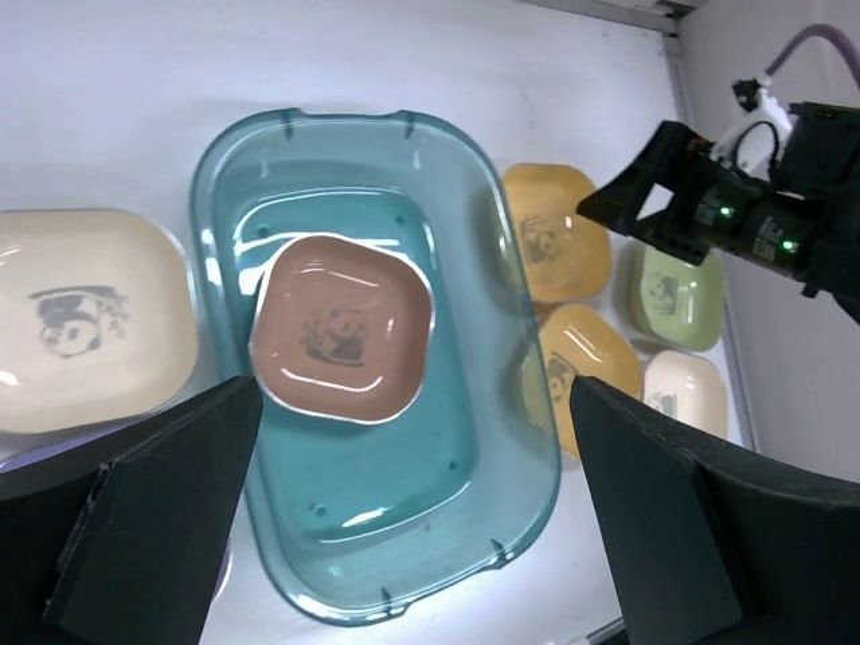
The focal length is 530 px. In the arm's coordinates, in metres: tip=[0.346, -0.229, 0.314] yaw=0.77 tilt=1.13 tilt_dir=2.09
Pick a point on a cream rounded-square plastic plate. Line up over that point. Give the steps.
Cream rounded-square plastic plate: at (97, 321)
Going straight down, the gripper lands at: (250, 413)
Error right in the picture: about -0.108 m
Error up in the picture: about 0.063 m
Picture right, in the arm's axes = (cos(yaw), sin(yaw)) = (cos(0.77), sin(0.77)) = (0.718, 0.696)
Picture up, in the arm's axes = (-sin(yaw), cos(yaw)) = (-0.696, 0.718)
Move = error right * picture right + error up * picture up = -0.108 * (0.718, 0.696) + 0.063 * (-0.696, 0.718) = (-0.121, -0.030) m
New position = tip + move = (0.346, -0.229) + (-0.121, -0.030) = (0.225, -0.259) m
Distance to move = sqrt((-0.121)^2 + (-0.030)^2) = 0.125 m
Lined up before moving (within 0.02 m)? 0.125 >= 0.02, so no
